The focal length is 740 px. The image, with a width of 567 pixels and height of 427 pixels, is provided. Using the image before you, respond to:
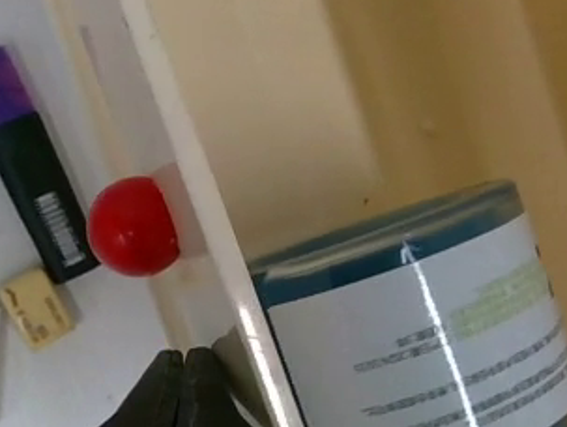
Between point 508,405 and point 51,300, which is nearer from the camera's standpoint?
point 508,405

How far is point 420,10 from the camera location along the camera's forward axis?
0.19 meters

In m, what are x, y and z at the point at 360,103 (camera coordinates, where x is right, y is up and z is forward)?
(0.019, 0.028, 0.197)

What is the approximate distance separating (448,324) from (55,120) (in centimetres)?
25.0

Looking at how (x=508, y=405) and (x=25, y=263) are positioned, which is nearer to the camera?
(x=508, y=405)

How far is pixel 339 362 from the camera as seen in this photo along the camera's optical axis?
4.88 inches

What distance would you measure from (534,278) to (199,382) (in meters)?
0.06

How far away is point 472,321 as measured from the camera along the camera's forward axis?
12.6 cm

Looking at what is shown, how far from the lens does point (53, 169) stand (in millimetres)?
315

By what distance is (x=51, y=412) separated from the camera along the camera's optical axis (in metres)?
0.32

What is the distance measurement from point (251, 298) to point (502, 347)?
46mm

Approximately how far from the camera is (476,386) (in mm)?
125

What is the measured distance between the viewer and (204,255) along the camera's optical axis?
11.3 centimetres

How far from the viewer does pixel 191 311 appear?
0.14 m

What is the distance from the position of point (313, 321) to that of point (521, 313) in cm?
3.7

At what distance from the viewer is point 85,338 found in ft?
1.07

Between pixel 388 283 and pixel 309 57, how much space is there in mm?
88

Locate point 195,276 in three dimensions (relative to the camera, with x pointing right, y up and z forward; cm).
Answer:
(-1.5, -1.1, 12.6)

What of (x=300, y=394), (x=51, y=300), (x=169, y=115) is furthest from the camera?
(x=51, y=300)

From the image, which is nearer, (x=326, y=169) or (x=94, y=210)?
(x=94, y=210)

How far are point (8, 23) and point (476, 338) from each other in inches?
10.82

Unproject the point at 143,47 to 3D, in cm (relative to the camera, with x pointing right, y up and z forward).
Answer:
(-2.0, 2.3, 10.6)

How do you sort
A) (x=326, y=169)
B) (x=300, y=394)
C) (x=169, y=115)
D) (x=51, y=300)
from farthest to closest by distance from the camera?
1. (x=51, y=300)
2. (x=326, y=169)
3. (x=300, y=394)
4. (x=169, y=115)
